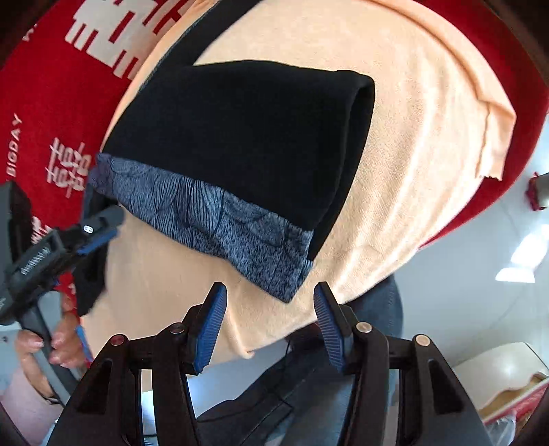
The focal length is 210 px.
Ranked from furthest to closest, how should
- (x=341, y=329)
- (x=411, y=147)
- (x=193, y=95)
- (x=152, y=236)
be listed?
(x=152, y=236) > (x=193, y=95) > (x=411, y=147) > (x=341, y=329)

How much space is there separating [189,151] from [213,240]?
69 mm

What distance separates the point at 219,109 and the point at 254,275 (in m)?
0.119

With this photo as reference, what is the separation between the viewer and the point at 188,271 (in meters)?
0.172

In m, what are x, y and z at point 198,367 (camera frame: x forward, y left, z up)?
(0.062, 0.026, -0.049)

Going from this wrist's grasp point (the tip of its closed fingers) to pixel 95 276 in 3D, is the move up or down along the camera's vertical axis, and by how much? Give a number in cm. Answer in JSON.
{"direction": "down", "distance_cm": 3.8}

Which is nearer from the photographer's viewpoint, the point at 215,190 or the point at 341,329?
the point at 341,329

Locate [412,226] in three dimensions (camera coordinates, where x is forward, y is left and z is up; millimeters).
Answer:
(115, -93, 4)

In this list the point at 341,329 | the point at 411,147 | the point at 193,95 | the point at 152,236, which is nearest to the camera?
the point at 341,329

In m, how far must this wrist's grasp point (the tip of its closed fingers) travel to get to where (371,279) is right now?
0.072

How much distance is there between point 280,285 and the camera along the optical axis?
5.19 inches

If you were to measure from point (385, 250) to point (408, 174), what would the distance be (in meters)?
0.052

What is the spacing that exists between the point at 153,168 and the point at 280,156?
0.373 ft

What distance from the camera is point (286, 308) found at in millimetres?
154

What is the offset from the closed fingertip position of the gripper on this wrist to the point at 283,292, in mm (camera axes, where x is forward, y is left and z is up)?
(3, -7, -1)

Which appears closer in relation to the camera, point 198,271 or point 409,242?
point 409,242

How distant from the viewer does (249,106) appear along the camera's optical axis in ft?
0.391

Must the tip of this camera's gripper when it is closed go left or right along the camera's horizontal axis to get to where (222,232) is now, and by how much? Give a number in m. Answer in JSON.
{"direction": "left", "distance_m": 0.033}

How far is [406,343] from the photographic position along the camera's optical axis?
0.063 m

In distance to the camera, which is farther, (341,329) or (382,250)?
(382,250)

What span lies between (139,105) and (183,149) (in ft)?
0.375

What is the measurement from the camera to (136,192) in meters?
0.159

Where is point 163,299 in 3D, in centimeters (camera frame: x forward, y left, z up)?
(19.1, 11.1, -6.8)

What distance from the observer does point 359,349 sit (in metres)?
0.064

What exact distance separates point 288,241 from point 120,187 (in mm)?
171

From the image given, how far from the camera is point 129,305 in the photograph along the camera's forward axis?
23.9 cm

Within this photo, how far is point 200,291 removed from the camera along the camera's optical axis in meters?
0.168
